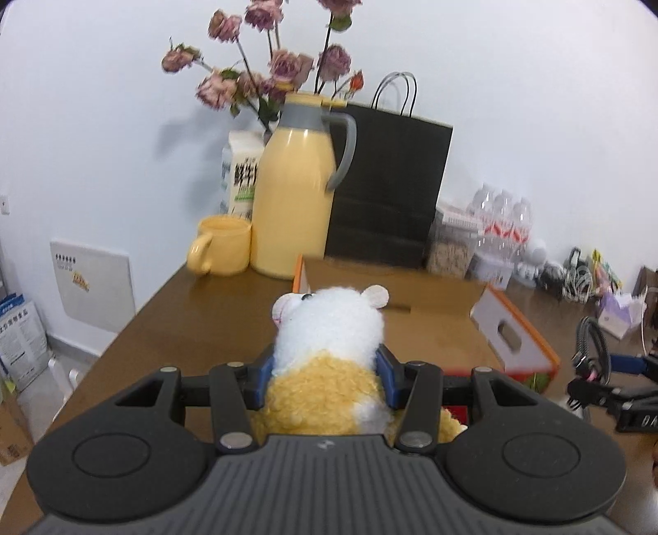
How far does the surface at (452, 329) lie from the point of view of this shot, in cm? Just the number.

46.4

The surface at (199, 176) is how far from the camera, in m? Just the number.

0.718

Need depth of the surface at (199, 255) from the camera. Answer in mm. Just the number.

444

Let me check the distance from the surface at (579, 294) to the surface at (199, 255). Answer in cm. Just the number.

99.5

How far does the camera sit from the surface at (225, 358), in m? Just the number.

0.331

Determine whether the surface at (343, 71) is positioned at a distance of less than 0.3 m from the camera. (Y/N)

N.

